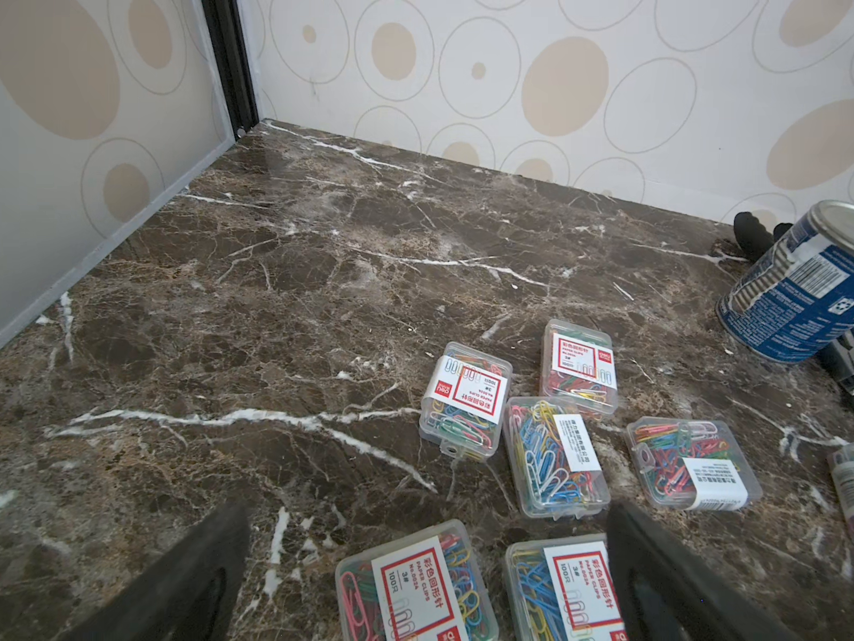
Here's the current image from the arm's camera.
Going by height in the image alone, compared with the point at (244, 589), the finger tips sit higher.
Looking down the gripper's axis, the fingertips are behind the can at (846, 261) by 200mm.
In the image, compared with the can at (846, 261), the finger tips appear lower.
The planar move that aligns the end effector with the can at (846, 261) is 324mm right and 2mm up.
